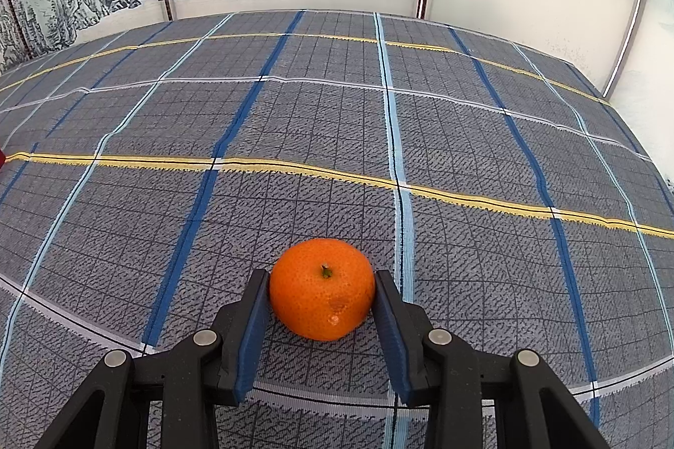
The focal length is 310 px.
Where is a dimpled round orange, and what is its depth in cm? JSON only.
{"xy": [321, 280], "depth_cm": 9.9}
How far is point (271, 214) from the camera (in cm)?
15.1
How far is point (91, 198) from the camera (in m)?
0.16
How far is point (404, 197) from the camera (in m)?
0.16
